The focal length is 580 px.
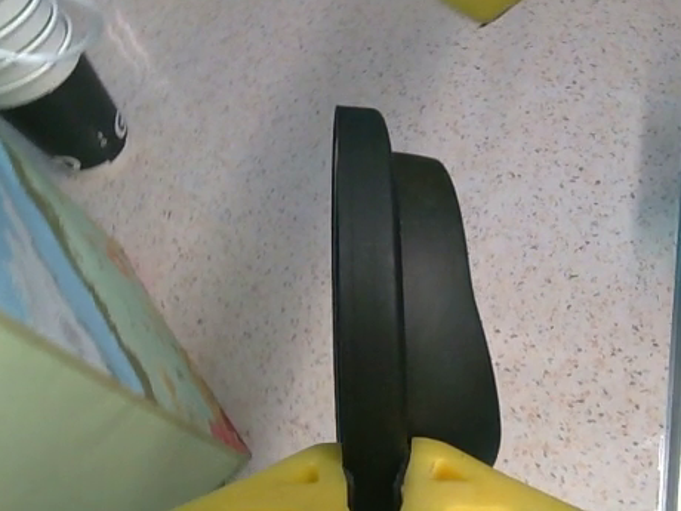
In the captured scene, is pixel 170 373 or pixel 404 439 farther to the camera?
pixel 170 373

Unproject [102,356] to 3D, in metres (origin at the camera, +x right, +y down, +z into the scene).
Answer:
(-0.090, 0.038, 0.221)

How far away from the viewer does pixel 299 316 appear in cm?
38.0

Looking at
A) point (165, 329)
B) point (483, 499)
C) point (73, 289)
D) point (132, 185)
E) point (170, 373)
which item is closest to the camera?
point (483, 499)

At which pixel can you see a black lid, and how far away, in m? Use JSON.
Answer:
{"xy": [397, 339], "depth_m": 0.077}

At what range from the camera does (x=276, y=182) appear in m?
0.445

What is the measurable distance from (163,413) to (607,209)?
0.977 ft

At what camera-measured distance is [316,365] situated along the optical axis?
14.16 inches

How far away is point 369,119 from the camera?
0.098 m

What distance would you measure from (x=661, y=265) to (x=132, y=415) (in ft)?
1.010

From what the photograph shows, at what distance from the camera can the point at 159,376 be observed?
0.266 meters

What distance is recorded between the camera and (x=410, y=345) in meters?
0.093

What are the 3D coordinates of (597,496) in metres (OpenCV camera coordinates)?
(0.132, 0.124, 0.287)

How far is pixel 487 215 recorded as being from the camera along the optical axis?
0.390 meters

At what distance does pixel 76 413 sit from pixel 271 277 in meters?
0.200

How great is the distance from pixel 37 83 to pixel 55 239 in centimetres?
18.8

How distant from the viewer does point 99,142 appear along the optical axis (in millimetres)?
465

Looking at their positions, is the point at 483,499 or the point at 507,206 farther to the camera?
the point at 507,206
